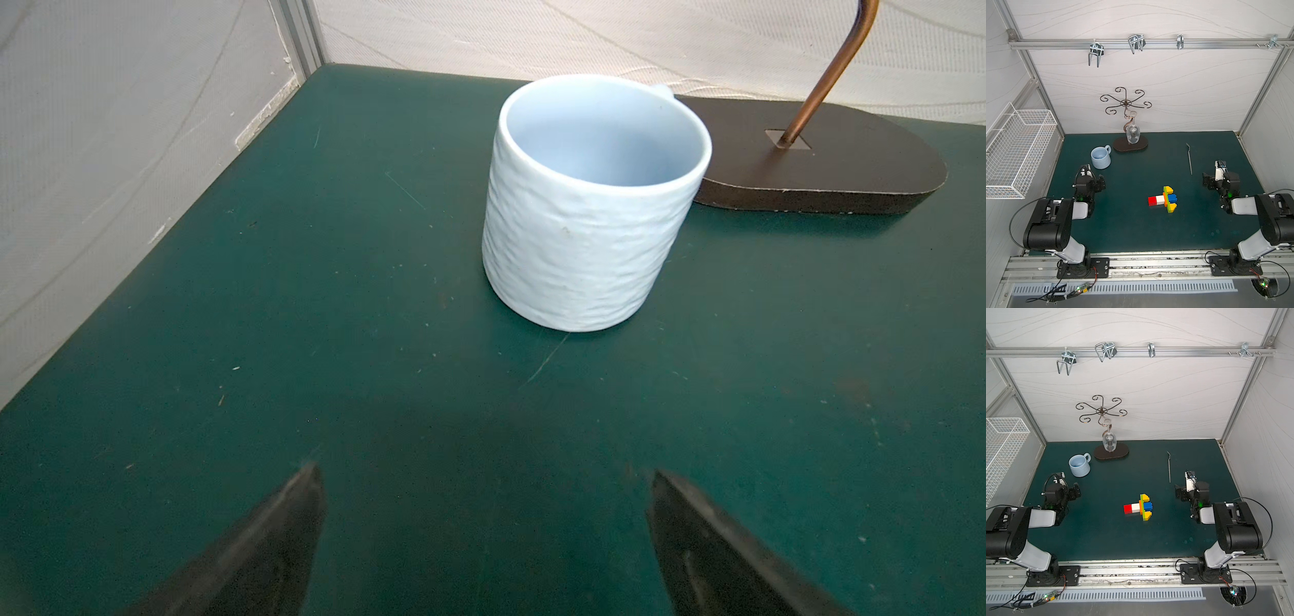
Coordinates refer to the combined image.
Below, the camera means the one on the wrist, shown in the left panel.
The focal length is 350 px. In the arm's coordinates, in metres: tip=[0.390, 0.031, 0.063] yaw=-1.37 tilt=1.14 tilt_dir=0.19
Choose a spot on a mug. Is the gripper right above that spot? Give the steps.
Mug: at (581, 255)
Where the gripper would land: (487, 522)
Offset right in the picture ≈ 0.038 m
Offset up in the picture ≈ 0.081 m
Picture right, in the arm's axes = (cos(yaw), sin(yaw)) = (cos(-1.37), sin(-1.37)) = (0.199, -0.980)
Picture up, in the arm's axes = (-sin(yaw), cos(yaw)) = (0.980, 0.199)
Move = offset right × picture right + offset up × picture up = 0.038 × (0.199, -0.980) + 0.081 × (0.980, 0.199) = (0.087, -0.021) m
New position = tip + move = (0.390, 0.031) + (0.087, -0.021) = (0.477, 0.010) m
Distance to move = √(0.087² + (-0.021)²) = 0.089 m
Lined up (within 0.02 m)? 0.089 ≥ 0.02, so no
